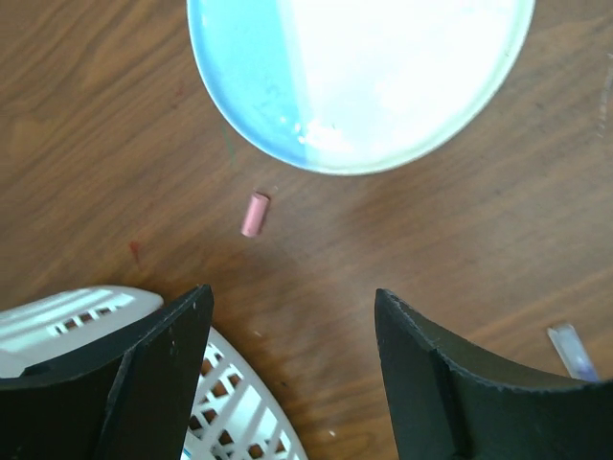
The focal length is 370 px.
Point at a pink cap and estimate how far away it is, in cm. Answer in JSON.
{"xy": [259, 205], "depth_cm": 26.9}
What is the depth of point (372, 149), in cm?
23.9
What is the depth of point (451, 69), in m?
0.22
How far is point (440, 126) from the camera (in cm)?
22.4
